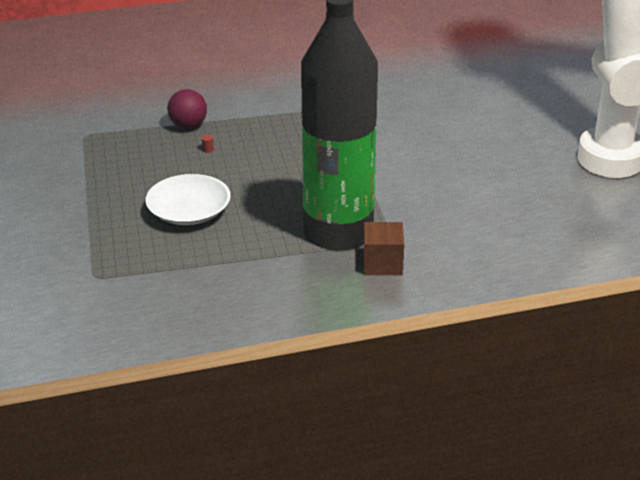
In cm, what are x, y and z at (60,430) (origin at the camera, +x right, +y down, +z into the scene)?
(-23.5, 17.2, 103.5)

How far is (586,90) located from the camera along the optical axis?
172.8 cm

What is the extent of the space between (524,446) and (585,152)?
18.96 inches

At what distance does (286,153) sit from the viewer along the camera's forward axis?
5.197 ft

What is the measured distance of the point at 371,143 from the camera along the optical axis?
1.335 metres

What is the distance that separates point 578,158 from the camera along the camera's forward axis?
156.0 centimetres

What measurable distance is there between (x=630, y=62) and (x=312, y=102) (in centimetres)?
42.7

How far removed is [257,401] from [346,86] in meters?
0.384

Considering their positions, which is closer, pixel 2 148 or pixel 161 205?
pixel 161 205

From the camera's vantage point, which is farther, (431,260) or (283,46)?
(283,46)

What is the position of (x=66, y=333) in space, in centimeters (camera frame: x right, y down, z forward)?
(-28.4, 10.5, 128.0)

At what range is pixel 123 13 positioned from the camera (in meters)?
1.957

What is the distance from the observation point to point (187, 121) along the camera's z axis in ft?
5.276

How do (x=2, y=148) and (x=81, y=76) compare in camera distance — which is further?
(x=81, y=76)

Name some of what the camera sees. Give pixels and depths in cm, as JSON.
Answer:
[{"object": "bowl", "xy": [188, 199], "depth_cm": 148.6}, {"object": "cube", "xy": [383, 248], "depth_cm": 133.9}]

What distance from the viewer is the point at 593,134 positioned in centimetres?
155.6

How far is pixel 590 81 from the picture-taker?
1751 millimetres

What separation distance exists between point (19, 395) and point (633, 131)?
35.12 inches
